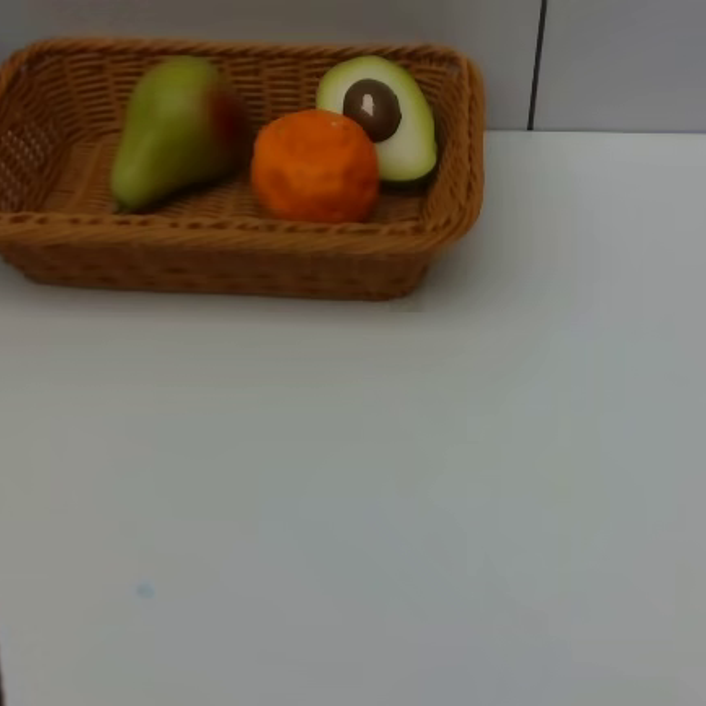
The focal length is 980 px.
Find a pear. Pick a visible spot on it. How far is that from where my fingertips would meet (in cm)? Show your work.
Where the fingertips would meet: at (400, 647), depth ≈ 12.0 cm
Pear: at (184, 137), depth ≈ 57.0 cm
Forward = object depth - fingertip depth = 57.0 - 12.0 = 45.0 cm
Right of the fingertips ≈ -10.7 cm
Down from the fingertips ≈ -18.0 cm
Distance = sqrt(forward^2 + right^2 + down^2) = sqrt(45.0^2 + (-10.7)^2 + (-18.0)^2) = 49.6 cm
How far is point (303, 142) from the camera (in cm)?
54.7
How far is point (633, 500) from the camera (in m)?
0.461
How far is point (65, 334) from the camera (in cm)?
55.1
